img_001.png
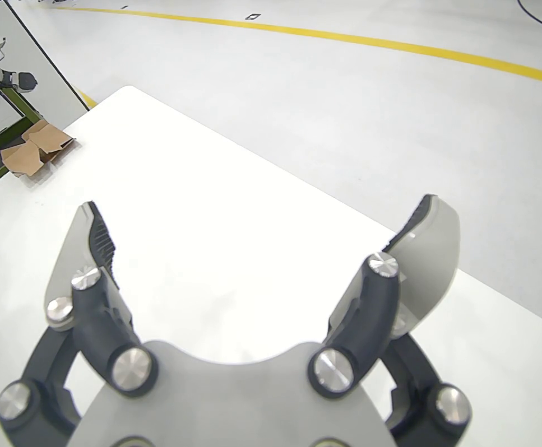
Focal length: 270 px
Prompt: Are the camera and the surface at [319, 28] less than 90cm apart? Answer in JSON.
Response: {"answer": false}

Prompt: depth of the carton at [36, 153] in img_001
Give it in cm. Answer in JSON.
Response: {"answer_cm": 51.5}

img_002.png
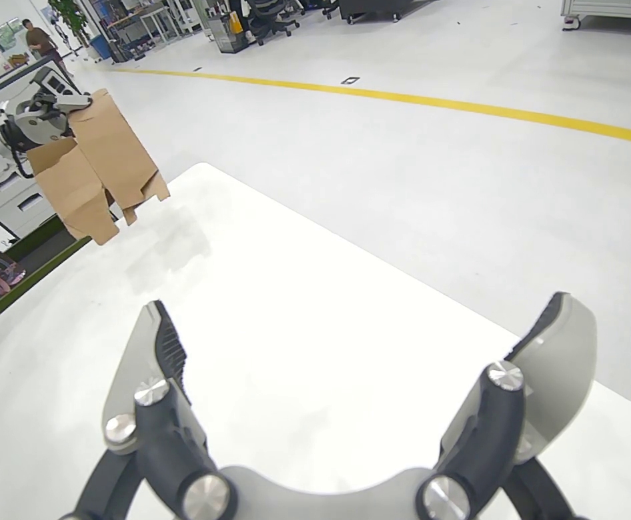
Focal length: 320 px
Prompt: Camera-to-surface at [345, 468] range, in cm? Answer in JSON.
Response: {"answer_cm": 28.2}

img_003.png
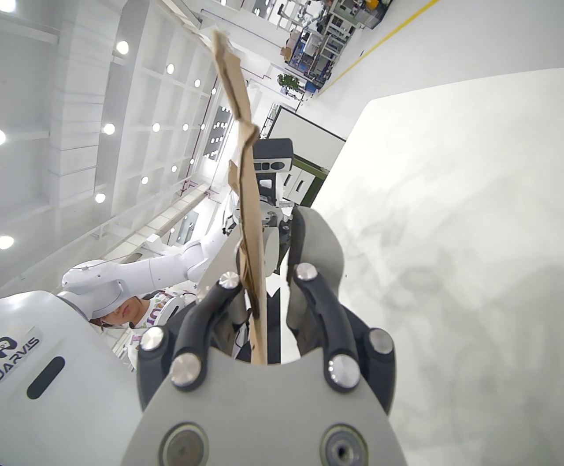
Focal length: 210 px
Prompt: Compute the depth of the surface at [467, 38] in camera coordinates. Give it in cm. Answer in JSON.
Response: {"answer_cm": 100.5}

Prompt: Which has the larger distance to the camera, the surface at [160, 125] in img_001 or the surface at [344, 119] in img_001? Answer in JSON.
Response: {"answer": "surface at [344, 119] in img_001"}

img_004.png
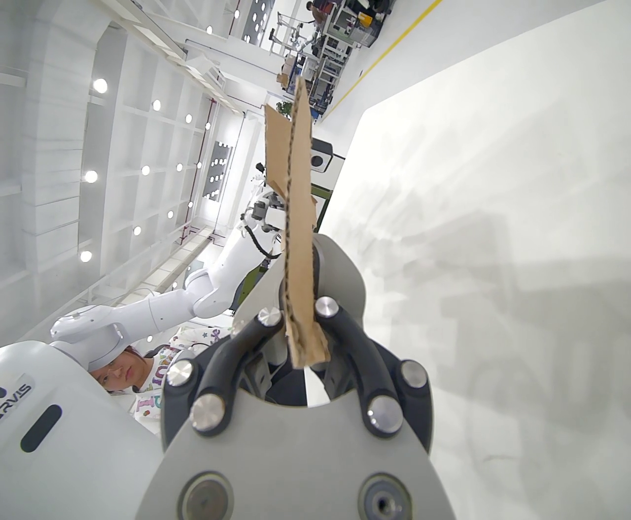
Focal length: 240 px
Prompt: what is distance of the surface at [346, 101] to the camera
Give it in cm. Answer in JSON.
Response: {"answer_cm": 319.2}

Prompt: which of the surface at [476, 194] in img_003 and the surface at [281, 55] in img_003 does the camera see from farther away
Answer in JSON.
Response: {"answer": "surface at [281, 55] in img_003"}

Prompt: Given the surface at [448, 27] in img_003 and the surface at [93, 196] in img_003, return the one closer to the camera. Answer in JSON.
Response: {"answer": "surface at [448, 27] in img_003"}

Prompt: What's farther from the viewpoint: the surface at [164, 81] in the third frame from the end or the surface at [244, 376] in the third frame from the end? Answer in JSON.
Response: {"answer": "surface at [164, 81] in the third frame from the end"}

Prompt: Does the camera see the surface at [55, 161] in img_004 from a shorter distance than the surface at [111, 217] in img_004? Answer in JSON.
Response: {"answer": true}

